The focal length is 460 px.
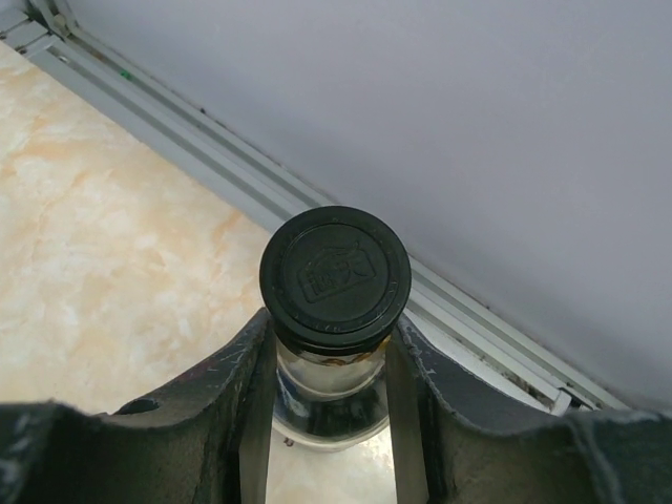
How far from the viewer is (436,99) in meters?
0.28

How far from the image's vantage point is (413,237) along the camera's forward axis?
1.329 feet

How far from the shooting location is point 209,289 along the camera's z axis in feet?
1.15

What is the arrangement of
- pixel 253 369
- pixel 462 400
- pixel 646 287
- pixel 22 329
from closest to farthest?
pixel 462 400 → pixel 253 369 → pixel 646 287 → pixel 22 329

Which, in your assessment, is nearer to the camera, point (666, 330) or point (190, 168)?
point (666, 330)

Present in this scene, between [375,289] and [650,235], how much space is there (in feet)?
0.74

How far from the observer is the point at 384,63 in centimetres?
28.2

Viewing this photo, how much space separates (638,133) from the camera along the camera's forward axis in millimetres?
216

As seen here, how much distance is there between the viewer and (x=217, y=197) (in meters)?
0.39

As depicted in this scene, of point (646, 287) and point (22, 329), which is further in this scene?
point (22, 329)

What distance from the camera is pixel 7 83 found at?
0.42 m

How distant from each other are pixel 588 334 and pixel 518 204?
13.5 centimetres

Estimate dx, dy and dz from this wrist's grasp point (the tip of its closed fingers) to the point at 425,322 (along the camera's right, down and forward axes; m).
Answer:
(0.074, 0.037, 0.224)

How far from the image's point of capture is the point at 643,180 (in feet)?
0.77

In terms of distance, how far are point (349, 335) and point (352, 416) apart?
66 millimetres

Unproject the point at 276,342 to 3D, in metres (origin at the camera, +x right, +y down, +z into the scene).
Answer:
(-0.016, 0.024, 0.122)

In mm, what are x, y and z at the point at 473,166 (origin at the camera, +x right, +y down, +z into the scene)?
(91, -57, 299)

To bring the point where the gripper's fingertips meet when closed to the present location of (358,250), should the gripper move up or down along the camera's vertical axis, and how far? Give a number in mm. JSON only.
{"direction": "up", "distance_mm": 22}

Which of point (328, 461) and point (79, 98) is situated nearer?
point (328, 461)

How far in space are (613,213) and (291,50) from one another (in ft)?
0.78

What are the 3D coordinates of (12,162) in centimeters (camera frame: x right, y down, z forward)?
(-27.2, -7.6, 38.5)

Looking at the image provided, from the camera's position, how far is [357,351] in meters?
0.11

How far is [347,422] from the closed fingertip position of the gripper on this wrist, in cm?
4.0

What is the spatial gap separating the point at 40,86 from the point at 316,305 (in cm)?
44.5

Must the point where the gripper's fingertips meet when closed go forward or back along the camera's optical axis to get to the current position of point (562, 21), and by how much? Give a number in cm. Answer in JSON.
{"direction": "forward", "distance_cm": 5.2}

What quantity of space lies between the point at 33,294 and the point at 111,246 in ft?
0.21

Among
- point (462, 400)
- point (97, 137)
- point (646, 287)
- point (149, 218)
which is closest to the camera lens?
point (462, 400)
